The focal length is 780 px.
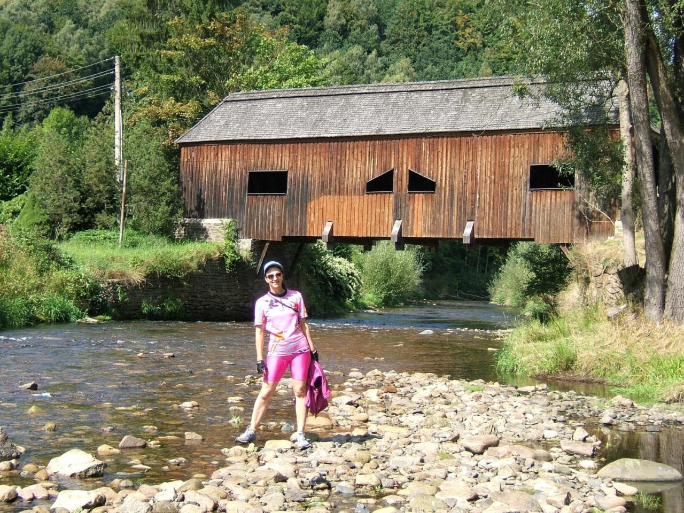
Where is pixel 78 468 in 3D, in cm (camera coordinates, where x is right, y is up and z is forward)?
(-189, -151, 556)

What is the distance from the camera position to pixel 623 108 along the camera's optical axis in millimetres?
14461

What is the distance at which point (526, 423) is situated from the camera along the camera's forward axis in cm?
753

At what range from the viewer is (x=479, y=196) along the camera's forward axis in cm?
1984

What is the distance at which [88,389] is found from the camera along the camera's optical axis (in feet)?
29.6

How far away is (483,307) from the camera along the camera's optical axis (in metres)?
33.8

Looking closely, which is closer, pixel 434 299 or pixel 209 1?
pixel 209 1

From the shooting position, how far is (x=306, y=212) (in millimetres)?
21859

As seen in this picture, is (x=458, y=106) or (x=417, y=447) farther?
(x=458, y=106)

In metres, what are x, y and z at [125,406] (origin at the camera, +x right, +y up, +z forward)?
(-2.26, -1.56, 8.12)

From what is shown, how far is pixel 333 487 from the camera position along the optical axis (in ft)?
18.0

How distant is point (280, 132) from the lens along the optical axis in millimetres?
21891

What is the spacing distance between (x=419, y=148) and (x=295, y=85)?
11.7 metres

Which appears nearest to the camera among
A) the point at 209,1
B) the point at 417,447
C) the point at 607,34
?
the point at 417,447

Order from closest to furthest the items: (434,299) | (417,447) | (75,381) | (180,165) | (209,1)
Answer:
(417,447), (75,381), (180,165), (209,1), (434,299)

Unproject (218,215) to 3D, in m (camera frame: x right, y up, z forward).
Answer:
(-3.65, 1.21, 23.03)

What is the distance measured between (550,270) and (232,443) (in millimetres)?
14331

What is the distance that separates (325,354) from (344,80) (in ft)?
124

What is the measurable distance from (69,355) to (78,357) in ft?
0.91

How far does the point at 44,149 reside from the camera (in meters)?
22.6

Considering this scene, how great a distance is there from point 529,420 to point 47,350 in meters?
8.07

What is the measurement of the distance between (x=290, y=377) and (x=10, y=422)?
14.0ft

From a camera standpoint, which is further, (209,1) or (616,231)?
(209,1)
